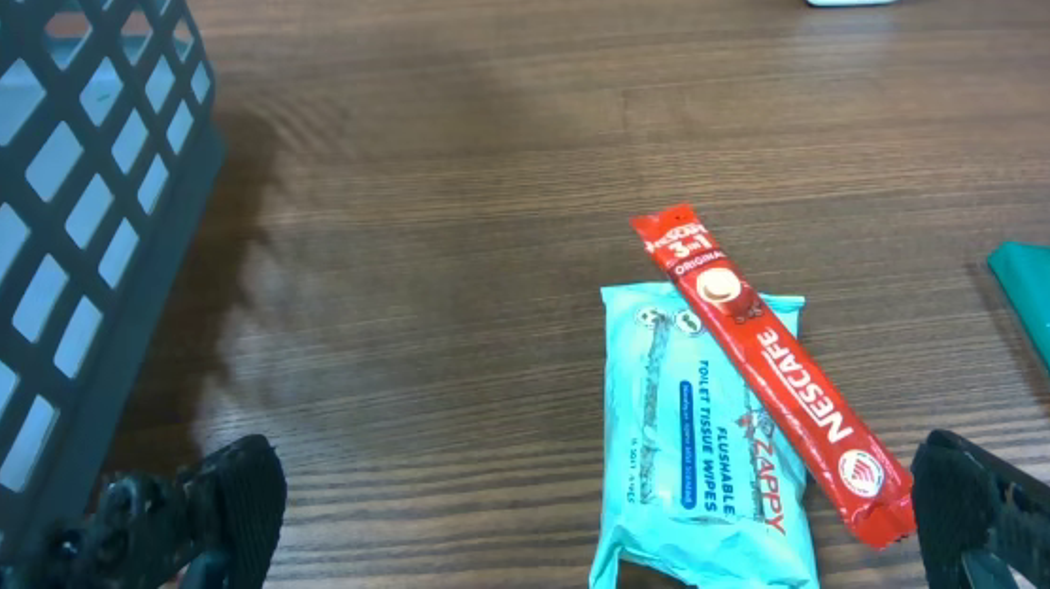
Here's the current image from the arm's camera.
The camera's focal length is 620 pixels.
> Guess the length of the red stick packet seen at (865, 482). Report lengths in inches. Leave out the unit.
5.9
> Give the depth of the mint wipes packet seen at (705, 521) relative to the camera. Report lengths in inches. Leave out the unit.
7.4
